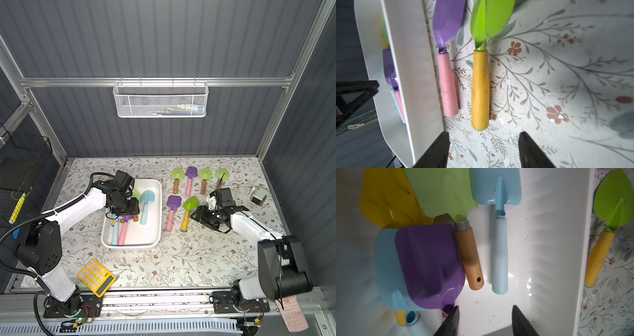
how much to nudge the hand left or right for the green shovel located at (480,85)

Roughly 0.6 cm to the left for the green shovel located at (480,85).

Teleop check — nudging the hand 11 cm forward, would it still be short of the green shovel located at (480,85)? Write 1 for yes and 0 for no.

0

